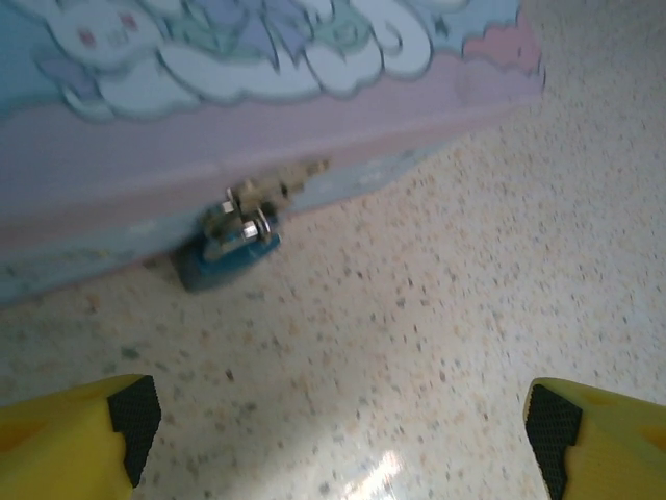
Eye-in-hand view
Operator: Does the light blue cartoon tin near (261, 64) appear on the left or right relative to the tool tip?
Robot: From what I can see, left.
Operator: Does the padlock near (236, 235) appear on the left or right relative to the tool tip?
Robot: From what I can see, left.
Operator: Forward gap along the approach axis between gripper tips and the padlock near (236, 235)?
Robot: Looks like 1.7 cm.
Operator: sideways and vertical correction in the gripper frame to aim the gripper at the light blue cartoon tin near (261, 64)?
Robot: It's 1.3 cm to the left and 7.0 cm up.
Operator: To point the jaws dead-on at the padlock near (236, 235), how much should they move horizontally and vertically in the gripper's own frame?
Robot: To center the padlock near (236, 235) on the tool axis, the gripper moves 2.4 cm to the left and 3.3 cm up.
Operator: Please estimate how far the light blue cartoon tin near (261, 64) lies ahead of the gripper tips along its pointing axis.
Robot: I'd say 0.7 cm.
